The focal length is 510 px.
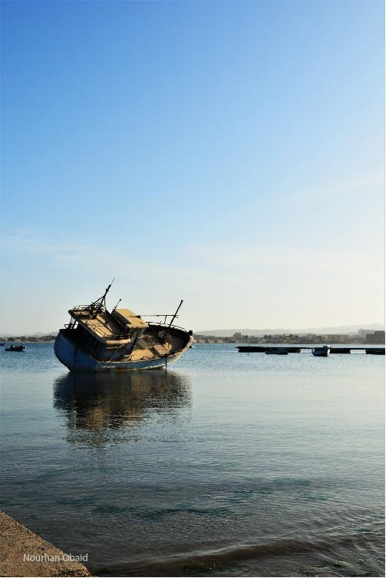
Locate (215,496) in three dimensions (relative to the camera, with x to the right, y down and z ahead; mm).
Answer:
(616, 5741, 14164)

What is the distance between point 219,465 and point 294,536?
6.21 meters

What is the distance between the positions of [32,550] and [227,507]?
5638 millimetres

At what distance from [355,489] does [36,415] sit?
19.8 metres

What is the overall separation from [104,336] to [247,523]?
4683 centimetres

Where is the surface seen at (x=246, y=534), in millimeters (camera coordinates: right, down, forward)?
(1206, 5523, 11500)

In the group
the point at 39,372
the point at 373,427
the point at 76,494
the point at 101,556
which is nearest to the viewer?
the point at 101,556

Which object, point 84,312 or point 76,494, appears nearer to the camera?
point 76,494

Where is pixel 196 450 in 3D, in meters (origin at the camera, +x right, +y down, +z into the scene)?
(0.12, 6.28, 19.92)

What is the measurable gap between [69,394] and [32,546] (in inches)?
1307

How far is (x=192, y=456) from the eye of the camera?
18.9 m

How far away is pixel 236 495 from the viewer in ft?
46.7

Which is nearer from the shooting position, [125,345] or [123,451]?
[123,451]

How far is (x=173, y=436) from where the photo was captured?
2277 centimetres

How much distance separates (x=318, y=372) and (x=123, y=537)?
2680 inches

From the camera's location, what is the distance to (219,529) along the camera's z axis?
11.8 meters

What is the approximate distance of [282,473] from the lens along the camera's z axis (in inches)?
654

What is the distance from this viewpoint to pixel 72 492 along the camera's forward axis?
14344 mm

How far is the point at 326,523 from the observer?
1227 centimetres

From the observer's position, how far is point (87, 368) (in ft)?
197

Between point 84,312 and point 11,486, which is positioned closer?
point 11,486

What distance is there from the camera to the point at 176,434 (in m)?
23.4

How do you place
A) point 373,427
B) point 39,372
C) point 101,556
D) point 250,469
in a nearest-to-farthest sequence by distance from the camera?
1. point 101,556
2. point 250,469
3. point 373,427
4. point 39,372
